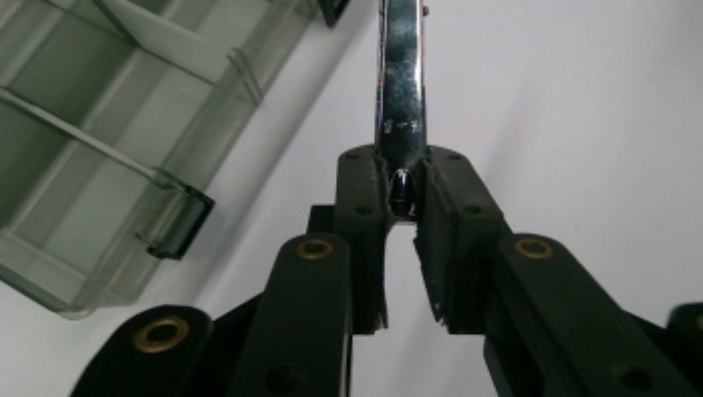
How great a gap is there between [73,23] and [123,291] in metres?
0.098

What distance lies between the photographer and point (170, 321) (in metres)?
0.063

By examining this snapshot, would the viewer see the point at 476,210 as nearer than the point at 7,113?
Yes

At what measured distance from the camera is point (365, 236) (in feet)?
0.250

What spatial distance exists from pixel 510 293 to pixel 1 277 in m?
0.150

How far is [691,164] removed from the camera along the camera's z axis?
17.9cm

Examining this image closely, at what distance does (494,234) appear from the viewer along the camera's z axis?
0.247ft

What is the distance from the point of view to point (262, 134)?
18.8cm

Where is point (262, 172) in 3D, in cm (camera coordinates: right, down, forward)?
(-3.7, -1.1, 18.4)

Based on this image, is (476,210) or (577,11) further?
(577,11)

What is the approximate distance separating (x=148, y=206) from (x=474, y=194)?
10.8cm

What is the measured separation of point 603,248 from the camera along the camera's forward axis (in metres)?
0.173

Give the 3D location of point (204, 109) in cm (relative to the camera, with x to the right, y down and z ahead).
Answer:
(-4.9, -2.9, 14.7)

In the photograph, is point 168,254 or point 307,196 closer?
point 168,254

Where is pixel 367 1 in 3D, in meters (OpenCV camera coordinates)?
(0.008, -0.092, 0.201)

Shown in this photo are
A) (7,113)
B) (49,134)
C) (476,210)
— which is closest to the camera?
(476,210)

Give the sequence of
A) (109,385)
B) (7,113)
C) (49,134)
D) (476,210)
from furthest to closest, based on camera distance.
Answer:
(49,134) > (7,113) > (476,210) > (109,385)

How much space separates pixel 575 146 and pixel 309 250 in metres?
0.153

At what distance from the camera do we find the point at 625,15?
196 mm

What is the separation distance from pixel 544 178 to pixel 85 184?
0.191 meters

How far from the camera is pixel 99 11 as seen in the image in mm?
170

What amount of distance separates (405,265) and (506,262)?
106 mm

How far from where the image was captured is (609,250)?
17.2 centimetres
